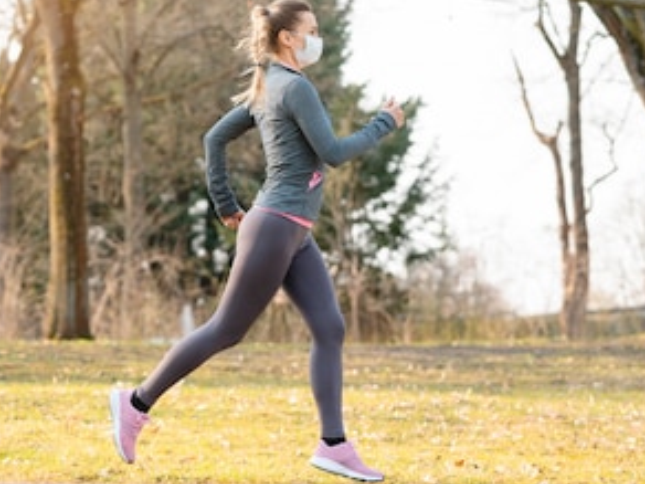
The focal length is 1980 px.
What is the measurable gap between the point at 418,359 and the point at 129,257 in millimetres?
14413

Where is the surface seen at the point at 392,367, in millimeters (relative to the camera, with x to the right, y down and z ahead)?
(658, 1191, 18730)

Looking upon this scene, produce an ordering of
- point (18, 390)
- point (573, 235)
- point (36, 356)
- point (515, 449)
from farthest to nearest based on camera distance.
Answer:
point (573, 235), point (36, 356), point (18, 390), point (515, 449)

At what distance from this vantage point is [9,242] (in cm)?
3783

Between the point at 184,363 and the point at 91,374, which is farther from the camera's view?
the point at 91,374

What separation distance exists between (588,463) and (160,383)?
9.50 ft

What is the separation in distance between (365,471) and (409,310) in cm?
2769

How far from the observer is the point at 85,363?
1873cm

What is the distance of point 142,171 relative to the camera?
38.4m

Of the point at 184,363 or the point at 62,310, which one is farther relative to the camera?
the point at 62,310

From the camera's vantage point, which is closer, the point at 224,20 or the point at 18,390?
the point at 18,390

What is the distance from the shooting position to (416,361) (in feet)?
63.7

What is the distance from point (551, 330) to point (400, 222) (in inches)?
264

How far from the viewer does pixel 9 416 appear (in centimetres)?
1379

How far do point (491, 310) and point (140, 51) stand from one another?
8341 millimetres

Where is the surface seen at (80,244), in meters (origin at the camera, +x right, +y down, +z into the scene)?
(-2.90, 0.03, 23.82)

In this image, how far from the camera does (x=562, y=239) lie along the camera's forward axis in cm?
3668

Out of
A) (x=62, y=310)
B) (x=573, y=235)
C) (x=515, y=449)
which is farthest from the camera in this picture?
(x=573, y=235)

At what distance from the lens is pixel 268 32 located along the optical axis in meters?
9.27

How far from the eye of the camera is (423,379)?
1755 centimetres

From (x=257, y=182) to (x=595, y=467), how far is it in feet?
101

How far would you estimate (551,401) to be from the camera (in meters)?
15.5

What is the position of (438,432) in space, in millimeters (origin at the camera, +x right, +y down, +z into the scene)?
(761, 1246, 12991)
